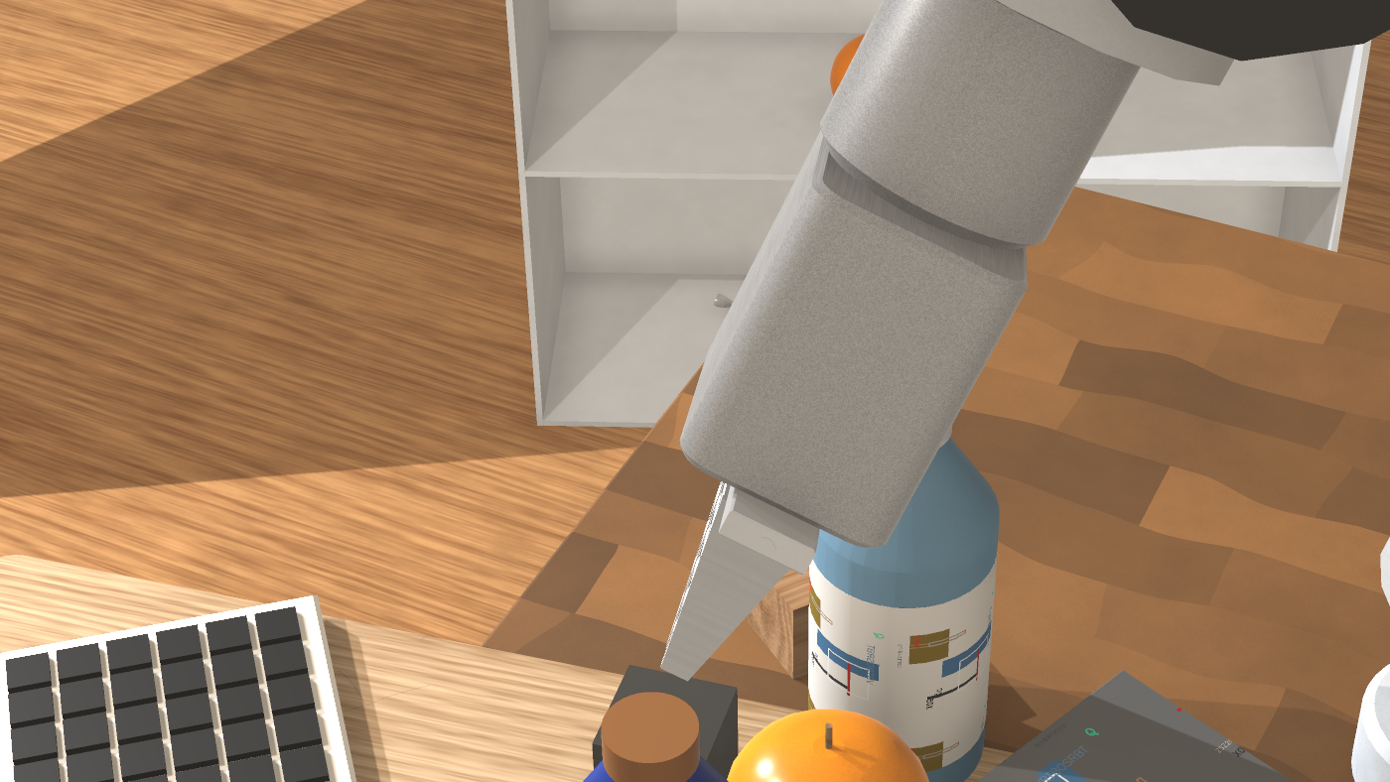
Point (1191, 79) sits 51 centimeters from the camera.
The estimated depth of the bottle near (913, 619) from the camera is 91 centimeters.
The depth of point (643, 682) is 97 centimeters.
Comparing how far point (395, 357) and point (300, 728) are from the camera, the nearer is point (300, 728).
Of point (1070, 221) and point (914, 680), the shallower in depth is point (914, 680).
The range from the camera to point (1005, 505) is 110 centimeters.
